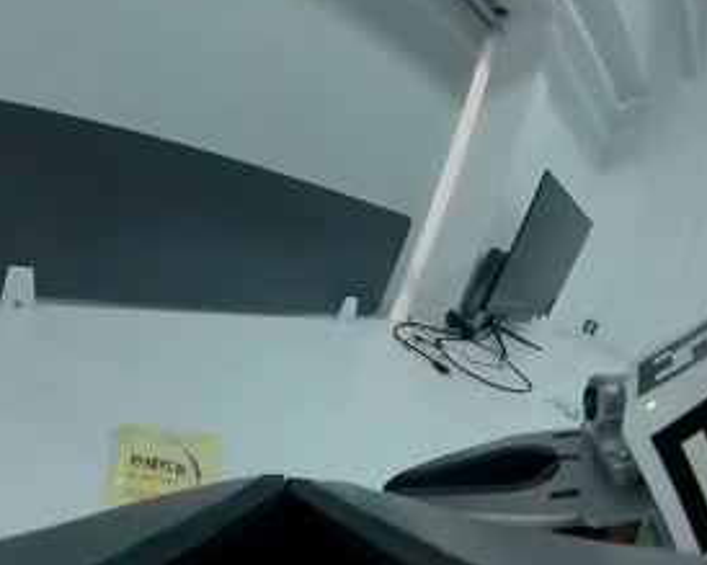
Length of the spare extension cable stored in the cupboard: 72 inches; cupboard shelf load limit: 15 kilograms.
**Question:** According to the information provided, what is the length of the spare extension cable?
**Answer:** 72 inches

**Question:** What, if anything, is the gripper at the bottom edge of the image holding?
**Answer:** The gripper does not appear to be holding anything.

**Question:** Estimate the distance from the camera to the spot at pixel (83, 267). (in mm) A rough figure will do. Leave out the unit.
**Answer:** 424

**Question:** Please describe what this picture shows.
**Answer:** The picture shows a tilted view of a white desk with a yellow packet, a dark divider panel, a monitor with black cables, and parts of robotic grippers in the foreground.

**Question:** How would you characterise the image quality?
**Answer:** Somewhat blurry, with a cool tint

